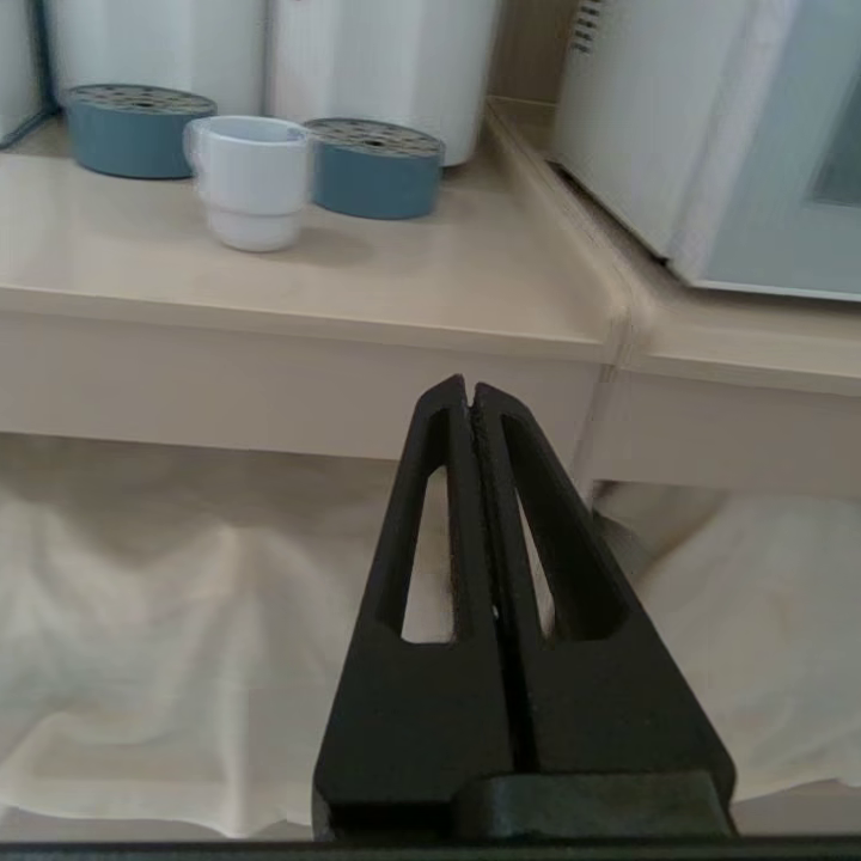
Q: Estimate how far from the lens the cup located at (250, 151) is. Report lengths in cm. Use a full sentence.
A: The distance between the lens and the cup located at (250, 151) is 48.6 cm.
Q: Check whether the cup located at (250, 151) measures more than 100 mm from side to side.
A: Nope
